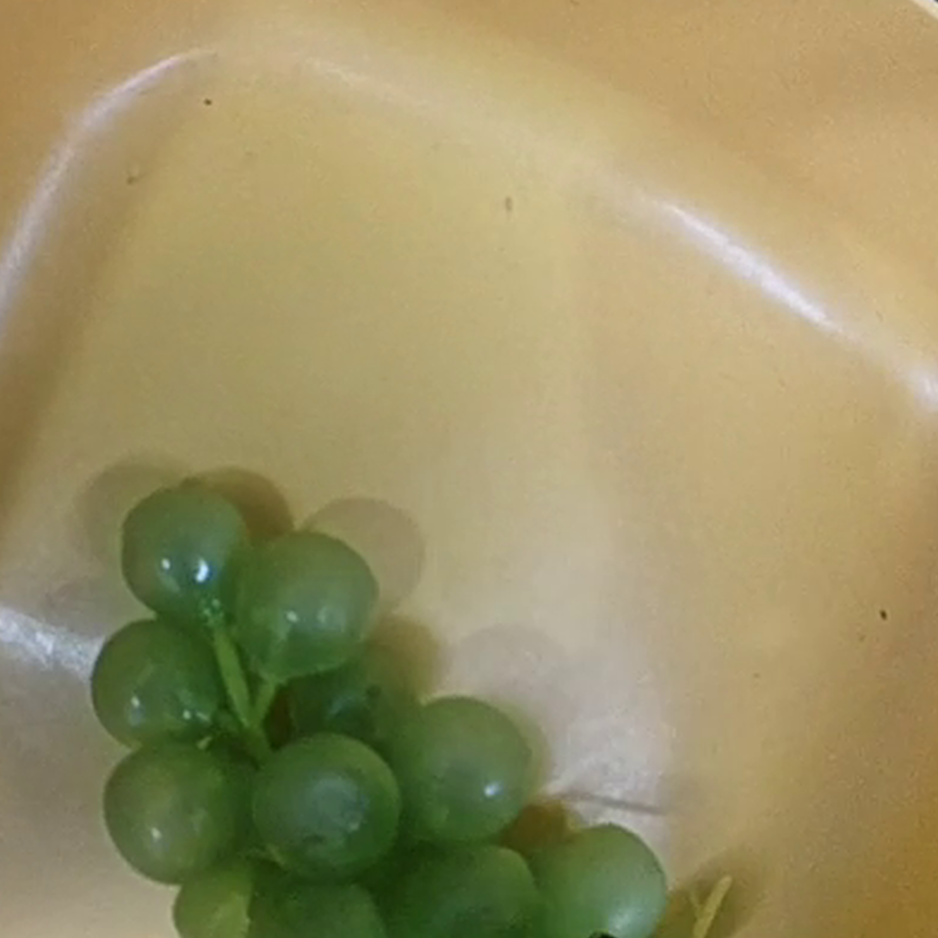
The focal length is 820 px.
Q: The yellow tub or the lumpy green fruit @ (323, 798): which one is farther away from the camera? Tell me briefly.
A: The yellow tub, by depth.
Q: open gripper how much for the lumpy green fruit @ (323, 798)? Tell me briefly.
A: I'd say 1.7 cm.
